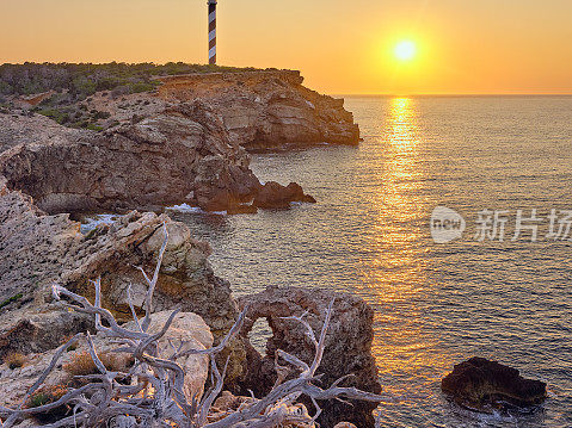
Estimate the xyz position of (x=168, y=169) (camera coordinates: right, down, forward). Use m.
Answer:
(-12.81, -4.81, 58.38)

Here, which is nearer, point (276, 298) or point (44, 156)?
point (276, 298)

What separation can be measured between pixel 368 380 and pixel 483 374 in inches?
220

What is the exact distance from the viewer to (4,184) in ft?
121

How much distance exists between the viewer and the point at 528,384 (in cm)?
2543

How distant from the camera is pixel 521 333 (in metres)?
31.4

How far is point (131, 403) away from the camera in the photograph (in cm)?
887

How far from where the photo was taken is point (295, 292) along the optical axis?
78.4ft

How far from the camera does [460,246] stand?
1881 inches

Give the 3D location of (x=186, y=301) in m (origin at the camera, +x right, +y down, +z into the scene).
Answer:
(-3.69, 3.24, 19.85)

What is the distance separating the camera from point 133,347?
8906 millimetres

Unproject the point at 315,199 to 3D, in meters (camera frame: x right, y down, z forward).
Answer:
(3.27, -1.62, 63.79)

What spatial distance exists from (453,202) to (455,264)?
78.5ft

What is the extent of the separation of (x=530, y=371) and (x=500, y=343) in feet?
8.68

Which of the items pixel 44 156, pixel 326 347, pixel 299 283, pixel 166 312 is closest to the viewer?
pixel 166 312

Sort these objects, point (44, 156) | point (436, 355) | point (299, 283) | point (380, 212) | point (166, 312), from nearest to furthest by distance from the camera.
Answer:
point (166, 312)
point (436, 355)
point (299, 283)
point (44, 156)
point (380, 212)

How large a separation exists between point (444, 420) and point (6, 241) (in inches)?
909

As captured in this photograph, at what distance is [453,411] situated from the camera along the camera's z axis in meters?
24.7

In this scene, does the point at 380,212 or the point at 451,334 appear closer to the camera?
the point at 451,334

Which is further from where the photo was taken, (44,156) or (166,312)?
(44,156)

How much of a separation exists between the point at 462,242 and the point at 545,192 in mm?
26815

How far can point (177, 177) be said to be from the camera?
5898 centimetres

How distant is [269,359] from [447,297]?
56.7 ft
